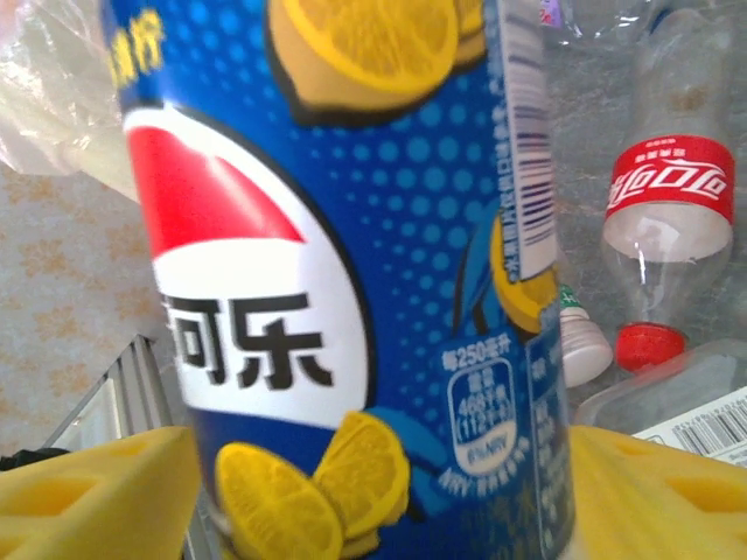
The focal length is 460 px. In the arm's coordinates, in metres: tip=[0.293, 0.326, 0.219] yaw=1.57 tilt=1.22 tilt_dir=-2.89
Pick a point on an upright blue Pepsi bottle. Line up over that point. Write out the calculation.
Upright blue Pepsi bottle: pixel (350, 257)
Where the gripper would land: (380, 447)
Gap right in the image ≈ 0.026 m (measured in the arm's xy plane; from this camera angle, the point appears left of the landing spot)
Gap up in the image ≈ 0.006 m
Image right, in the arm's axes = (cos(yaw), sin(yaw)) = (cos(1.57), sin(1.57)) = (0.001, 1.000)
Image up, in the arm's axes = (-sin(yaw), cos(yaw)) = (-1.000, 0.001)
Move = gap right * image right + gap up * image up = 0.026 * (0.001, 1.000) + 0.006 * (-1.000, 0.001) = (-0.006, 0.026) m
Goal = tip + move = (0.293, 0.326) + (-0.006, 0.026) = (0.287, 0.352) m
Length of the move = sqrt((-0.006)^2 + 0.026^2) = 0.027 m
Lined up before the move (within 0.02 m)? 0.027 >= 0.02, so no
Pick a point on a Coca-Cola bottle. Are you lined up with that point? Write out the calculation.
Coca-Cola bottle: pixel (671, 187)
Where the gripper would land: (380, 447)
Gap right in the image ≈ 0.094 m
Gap up in the image ≈ 0.152 m
Image right, in the arm's axes = (cos(yaw), sin(yaw)) = (cos(1.57), sin(1.57)) = (0.001, 1.000)
Image up, in the arm's axes = (-sin(yaw), cos(yaw)) = (-1.000, 0.001)
Move = gap right * image right + gap up * image up = 0.094 * (0.001, 1.000) + 0.152 * (-1.000, 0.001) = (-0.152, 0.094) m
Goal = tip + move = (0.293, 0.326) + (-0.152, 0.094) = (0.141, 0.420) m
Length of the move = sqrt((-0.152)^2 + 0.094^2) = 0.179 m
Lined up (within 0.02 m)? 0.179 >= 0.02, so no
